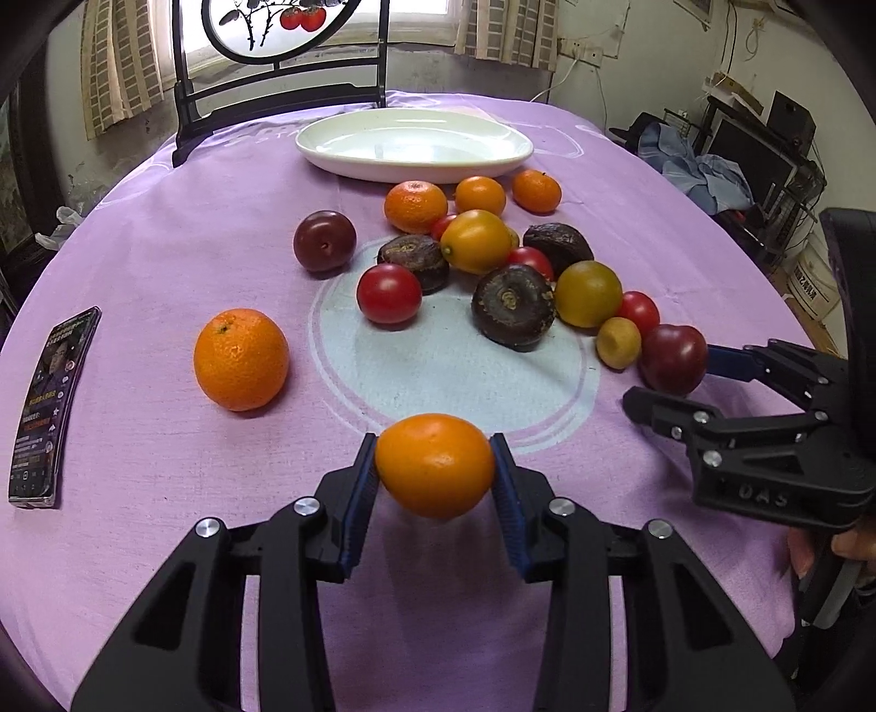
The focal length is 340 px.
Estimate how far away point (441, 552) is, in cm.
11.0
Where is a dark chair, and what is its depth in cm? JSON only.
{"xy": [274, 99], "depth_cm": 38.2}
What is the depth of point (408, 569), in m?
0.106
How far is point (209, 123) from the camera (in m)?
0.369
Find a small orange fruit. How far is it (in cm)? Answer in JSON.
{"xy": [434, 466], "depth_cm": 9.6}
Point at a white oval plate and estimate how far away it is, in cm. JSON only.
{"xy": [415, 172], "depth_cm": 23.4}
